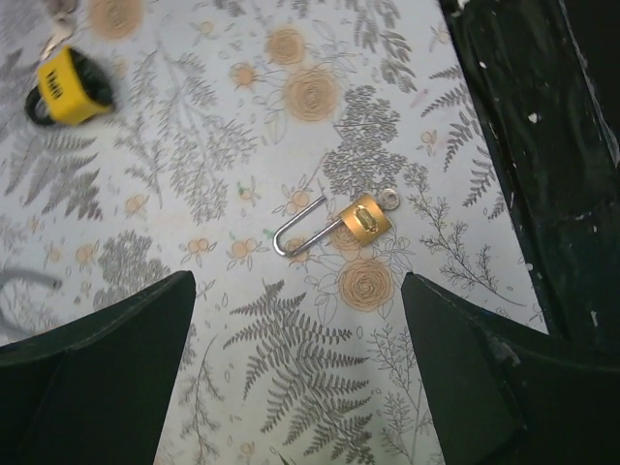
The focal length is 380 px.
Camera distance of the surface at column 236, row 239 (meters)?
0.292
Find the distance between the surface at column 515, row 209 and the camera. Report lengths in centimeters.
27.0
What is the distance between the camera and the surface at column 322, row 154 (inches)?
11.1
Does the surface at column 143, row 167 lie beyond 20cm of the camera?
yes
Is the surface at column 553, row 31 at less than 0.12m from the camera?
no
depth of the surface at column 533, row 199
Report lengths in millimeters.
269
